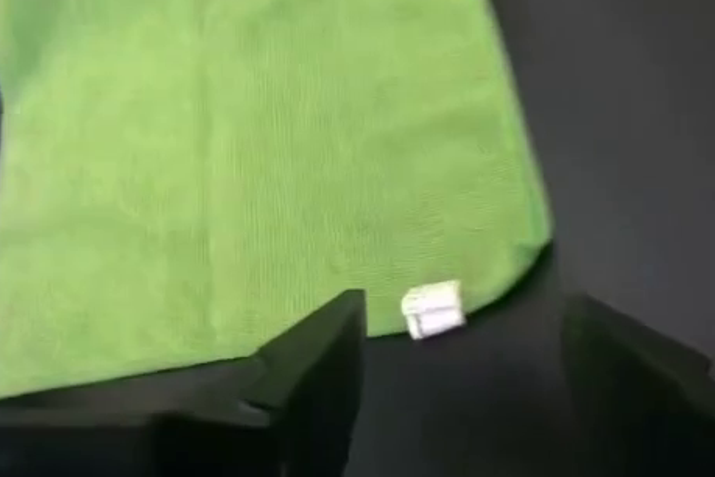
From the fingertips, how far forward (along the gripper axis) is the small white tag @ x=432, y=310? Approximately 0.079 m.
